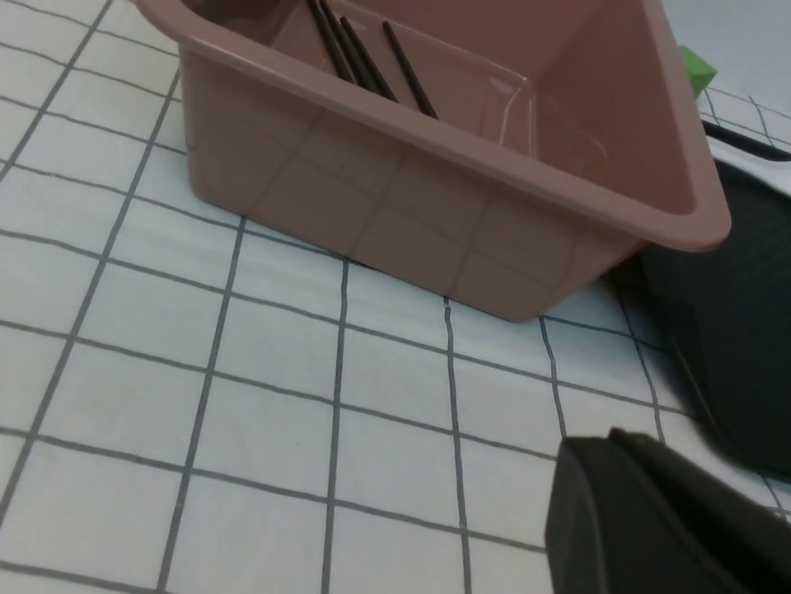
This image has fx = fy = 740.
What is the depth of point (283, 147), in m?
0.28
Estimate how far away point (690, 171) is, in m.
0.29
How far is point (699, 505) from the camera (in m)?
0.10
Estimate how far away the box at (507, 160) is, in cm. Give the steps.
True size ≈ 20.9 cm
Edge pixels: (187, 160), (713, 160)
Apparent size = 713 - 187 = 526 px
Depth = focal length * true size / apparent size = 740 * 20.9 / 526 = 29.4 cm
